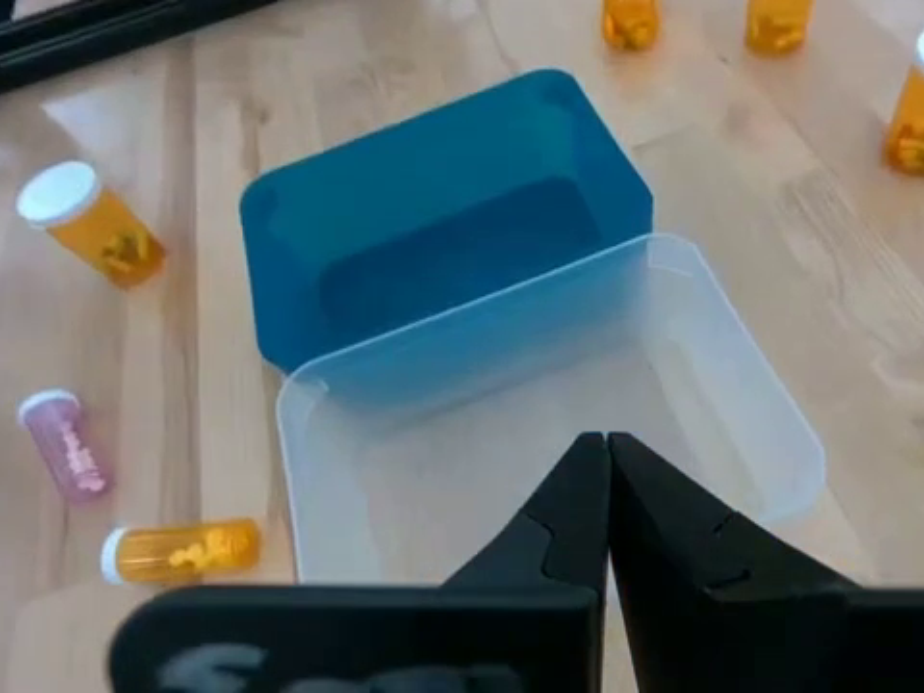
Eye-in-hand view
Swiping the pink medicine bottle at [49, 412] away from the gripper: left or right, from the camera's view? left
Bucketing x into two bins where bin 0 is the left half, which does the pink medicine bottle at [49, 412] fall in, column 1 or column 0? column 0
